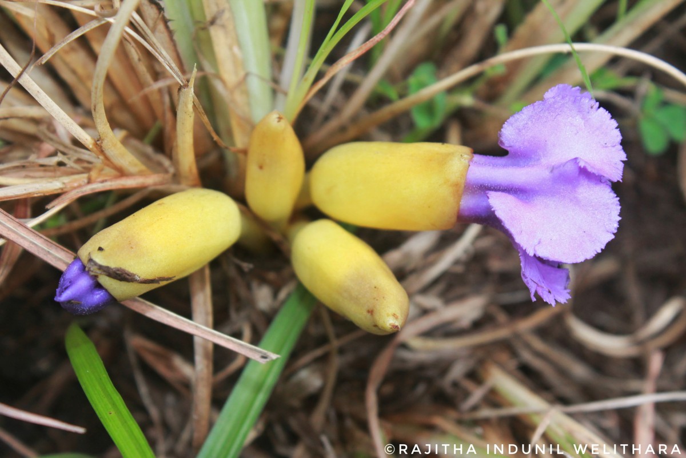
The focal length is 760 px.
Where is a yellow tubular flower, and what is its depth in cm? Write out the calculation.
Position in the image: (161, 242)
Opposite edges: (90, 274), (236, 209)
Span in pixels = sqrt((236 - 90)**2 + (274 - 209)**2) = 160 px
Real span ~ 3.2 cm
Distance from the camera = focal length * real span / span in pixels = 760 * 3.2 / 160 = 15.2 cm
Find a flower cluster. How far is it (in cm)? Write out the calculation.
Position in the image: (381, 196)
Opposite edges: (64, 274), (619, 171)
Span in pixels = sqrt((619 - 64)**2 + (274 - 171)**2) = 564 px
Real span ~ 11.4 cm
Distance from the camera = focal length * real span / span in pixels = 760 * 11.4 / 564 = 15.4 cm
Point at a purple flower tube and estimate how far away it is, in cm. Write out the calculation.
Position in the image: (551, 187)
Opposite edges: (532, 298), (569, 86)
Span in pixels = sqrt((569 - 532)**2 + (298 - 86)**2) = 215 px
Real span ~ 4.3 cm
Distance from the camera = focal length * real span / span in pixels = 760 * 4.3 / 215 = 15.2 cm
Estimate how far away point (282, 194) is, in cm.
17.3
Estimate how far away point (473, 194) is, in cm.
15.5
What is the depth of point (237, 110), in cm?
17.9
